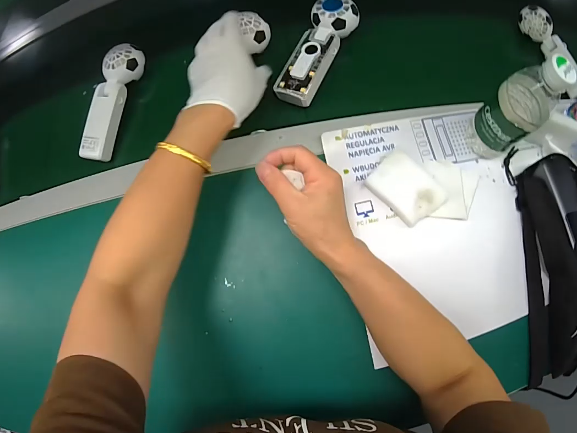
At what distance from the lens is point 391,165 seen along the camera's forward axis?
362 mm

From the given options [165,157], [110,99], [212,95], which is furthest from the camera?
[110,99]

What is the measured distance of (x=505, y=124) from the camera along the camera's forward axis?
0.300m

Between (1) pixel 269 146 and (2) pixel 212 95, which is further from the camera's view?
(1) pixel 269 146

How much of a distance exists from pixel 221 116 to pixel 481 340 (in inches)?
15.49

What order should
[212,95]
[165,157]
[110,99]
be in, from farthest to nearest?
[110,99]
[212,95]
[165,157]

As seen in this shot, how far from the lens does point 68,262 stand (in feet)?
1.298

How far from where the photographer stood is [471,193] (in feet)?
1.221

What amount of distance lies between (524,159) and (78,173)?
0.610m

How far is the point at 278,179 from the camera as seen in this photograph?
0.320 metres

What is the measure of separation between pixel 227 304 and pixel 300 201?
0.149 metres

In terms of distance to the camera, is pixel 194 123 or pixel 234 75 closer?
pixel 194 123

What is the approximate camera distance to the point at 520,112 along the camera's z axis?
29.7cm

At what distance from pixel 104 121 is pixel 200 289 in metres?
0.254

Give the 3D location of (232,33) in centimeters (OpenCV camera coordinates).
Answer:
(-6.7, -21.7, 35.6)

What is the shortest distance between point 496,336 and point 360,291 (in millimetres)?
206

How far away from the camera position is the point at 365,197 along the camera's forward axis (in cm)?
38.1

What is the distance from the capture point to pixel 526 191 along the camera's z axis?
35.2 centimetres

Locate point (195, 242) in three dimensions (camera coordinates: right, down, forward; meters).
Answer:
(-0.108, 0.030, 0.382)

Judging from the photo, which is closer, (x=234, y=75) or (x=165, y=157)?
(x=165, y=157)

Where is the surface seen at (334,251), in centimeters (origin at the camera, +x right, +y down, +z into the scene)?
(4.3, 3.2, 31.3)

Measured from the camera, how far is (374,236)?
372mm

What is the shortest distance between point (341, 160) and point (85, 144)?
335mm
